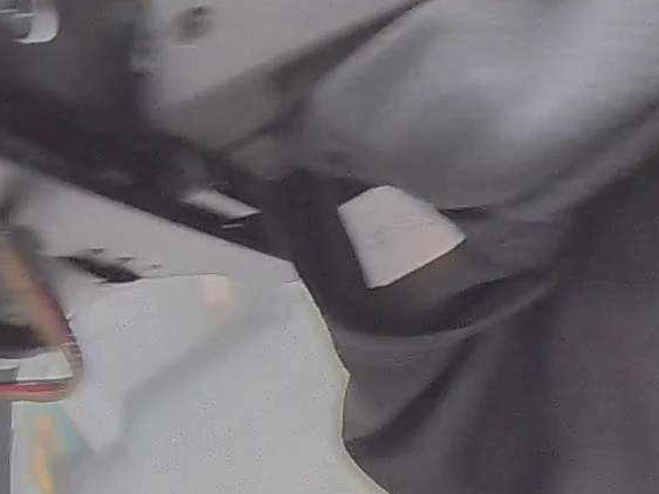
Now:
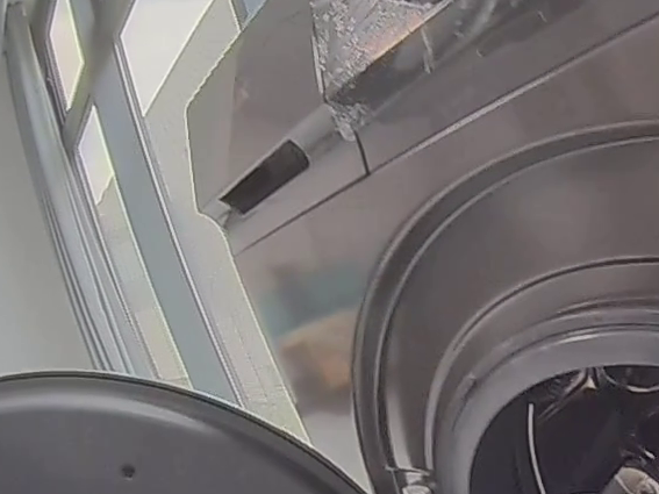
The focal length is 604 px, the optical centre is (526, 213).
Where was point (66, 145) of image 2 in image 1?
hidden
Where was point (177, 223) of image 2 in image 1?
hidden
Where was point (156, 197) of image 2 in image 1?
hidden
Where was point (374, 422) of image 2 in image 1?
hidden
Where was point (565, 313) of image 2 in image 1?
out of view
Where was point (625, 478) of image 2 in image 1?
out of view
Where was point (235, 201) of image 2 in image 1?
out of view
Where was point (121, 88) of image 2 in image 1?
out of view
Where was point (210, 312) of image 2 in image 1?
hidden
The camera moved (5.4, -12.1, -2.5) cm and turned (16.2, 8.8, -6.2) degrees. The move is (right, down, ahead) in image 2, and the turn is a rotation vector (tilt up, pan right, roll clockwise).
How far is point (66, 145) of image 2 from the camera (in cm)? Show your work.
Same point in image 1: hidden, so can't triangulate
Estimated depth ≈ 285.5 cm
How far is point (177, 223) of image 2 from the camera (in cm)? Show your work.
Same point in image 1: hidden, so can't triangulate
Estimated depth ≈ 226.5 cm
